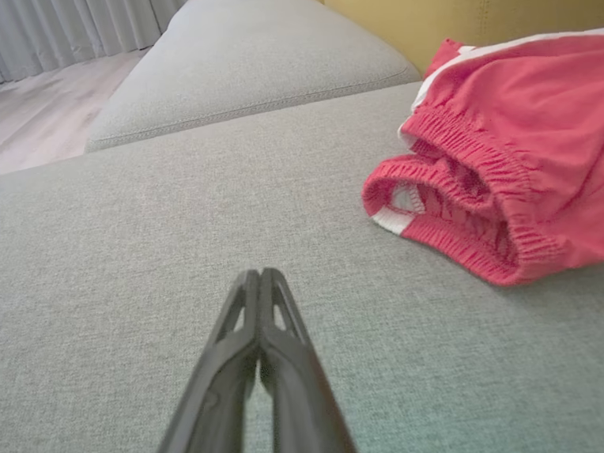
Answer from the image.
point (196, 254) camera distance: 0.221 metres
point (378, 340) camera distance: 0.169 metres
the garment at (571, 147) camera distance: 0.179 metres
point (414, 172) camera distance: 0.203 metres
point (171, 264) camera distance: 0.216 metres
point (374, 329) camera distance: 0.174 metres
